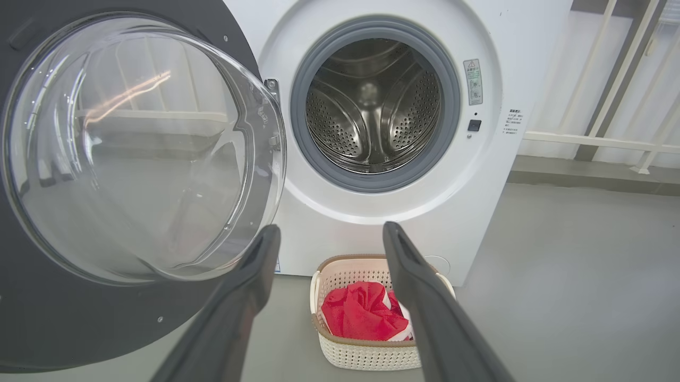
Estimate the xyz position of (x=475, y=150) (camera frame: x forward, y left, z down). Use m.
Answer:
(0.521, -0.273, -0.069)

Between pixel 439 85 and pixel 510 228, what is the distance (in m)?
0.745

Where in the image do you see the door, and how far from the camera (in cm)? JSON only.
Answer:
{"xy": [133, 153], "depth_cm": 23.5}

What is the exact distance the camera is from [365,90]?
808 millimetres

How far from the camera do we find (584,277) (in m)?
0.743

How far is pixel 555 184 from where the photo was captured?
129.0 centimetres

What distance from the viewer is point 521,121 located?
1.543 feet

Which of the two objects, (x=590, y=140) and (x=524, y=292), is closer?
(x=524, y=292)

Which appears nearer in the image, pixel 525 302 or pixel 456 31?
pixel 456 31

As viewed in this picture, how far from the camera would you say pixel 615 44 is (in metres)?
1.146

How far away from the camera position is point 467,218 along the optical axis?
58.2cm

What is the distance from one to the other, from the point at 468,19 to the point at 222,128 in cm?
41.3

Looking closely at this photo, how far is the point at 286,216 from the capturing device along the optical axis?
0.623 m

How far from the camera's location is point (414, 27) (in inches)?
16.78

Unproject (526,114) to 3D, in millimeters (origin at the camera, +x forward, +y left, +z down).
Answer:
(463, -338, -129)

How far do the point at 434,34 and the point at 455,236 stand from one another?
431 millimetres

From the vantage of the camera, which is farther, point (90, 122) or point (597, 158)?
point (597, 158)

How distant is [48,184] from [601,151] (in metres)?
2.100
